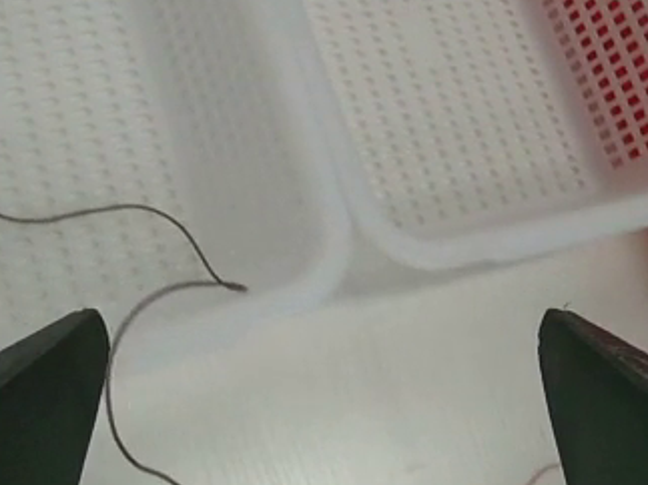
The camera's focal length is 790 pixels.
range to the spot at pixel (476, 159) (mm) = 506
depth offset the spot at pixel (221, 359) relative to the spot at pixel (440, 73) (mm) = -101
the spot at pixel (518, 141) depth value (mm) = 521
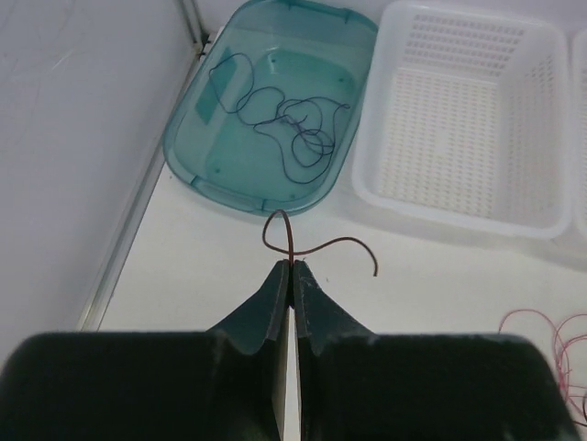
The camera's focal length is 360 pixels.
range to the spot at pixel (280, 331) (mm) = 78
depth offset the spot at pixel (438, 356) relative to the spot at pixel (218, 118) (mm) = -557
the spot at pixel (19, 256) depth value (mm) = 414
